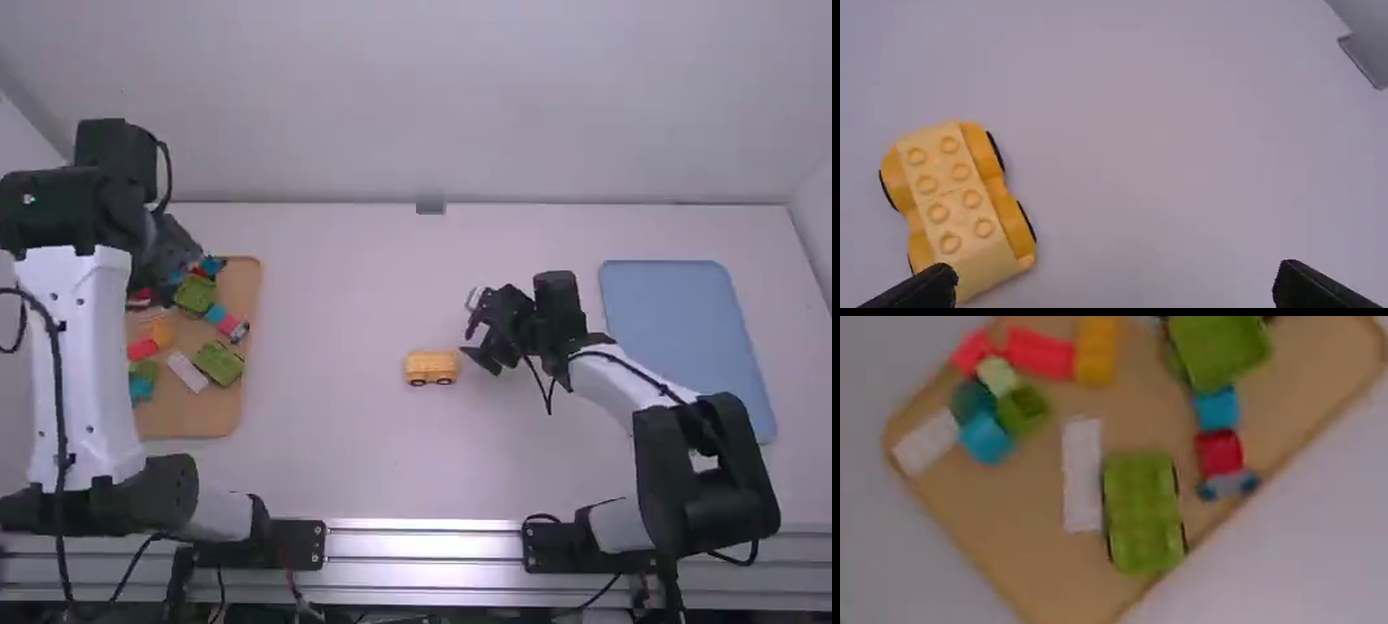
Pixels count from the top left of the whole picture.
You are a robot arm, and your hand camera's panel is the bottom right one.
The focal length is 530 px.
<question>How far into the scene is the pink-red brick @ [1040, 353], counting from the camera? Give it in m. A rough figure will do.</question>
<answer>Measured from the camera, the pink-red brick @ [1040, 353] is 0.46 m away.</answer>
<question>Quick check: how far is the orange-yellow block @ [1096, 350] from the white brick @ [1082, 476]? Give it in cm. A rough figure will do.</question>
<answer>The 3D distance between the orange-yellow block @ [1096, 350] and the white brick @ [1082, 476] comes to 10 cm.</answer>
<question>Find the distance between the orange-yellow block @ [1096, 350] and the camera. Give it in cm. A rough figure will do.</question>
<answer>The depth of the orange-yellow block @ [1096, 350] is 44 cm.</answer>
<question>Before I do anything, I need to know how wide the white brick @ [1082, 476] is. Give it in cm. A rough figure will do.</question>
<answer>The white brick @ [1082, 476] measures 3 cm across.</answer>
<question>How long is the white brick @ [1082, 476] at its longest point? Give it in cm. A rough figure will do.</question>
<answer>A ruler laid along the white brick @ [1082, 476] would read about 10 cm.</answer>
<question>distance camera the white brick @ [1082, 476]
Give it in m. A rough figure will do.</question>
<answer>From where the picture was taken, the white brick @ [1082, 476] is about 0.45 m away.</answer>
